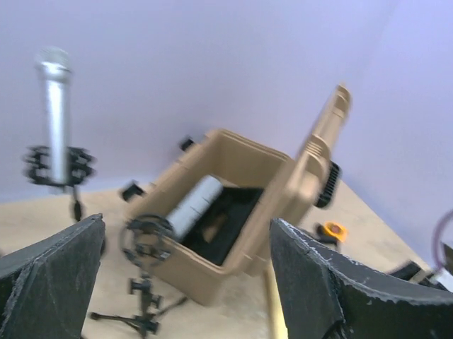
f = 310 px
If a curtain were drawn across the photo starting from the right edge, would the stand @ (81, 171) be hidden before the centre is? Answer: No
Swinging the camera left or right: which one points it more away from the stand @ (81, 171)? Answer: Right
